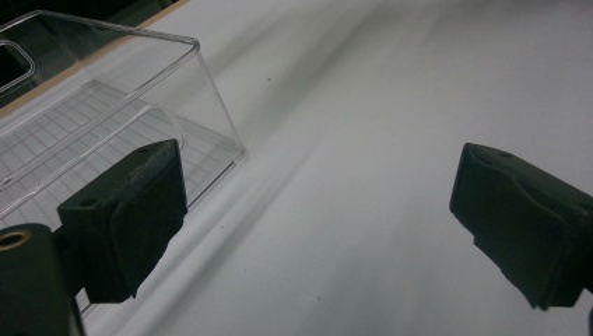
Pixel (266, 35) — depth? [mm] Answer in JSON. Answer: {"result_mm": 320}
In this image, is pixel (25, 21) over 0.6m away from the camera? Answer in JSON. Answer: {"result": false}
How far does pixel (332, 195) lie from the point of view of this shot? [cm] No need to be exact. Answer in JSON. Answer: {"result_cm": 17}
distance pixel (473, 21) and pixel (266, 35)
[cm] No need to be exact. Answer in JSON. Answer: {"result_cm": 19}
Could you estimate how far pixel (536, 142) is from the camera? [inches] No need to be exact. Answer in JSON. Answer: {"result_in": 6}
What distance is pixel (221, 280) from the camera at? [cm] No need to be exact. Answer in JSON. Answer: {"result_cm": 15}
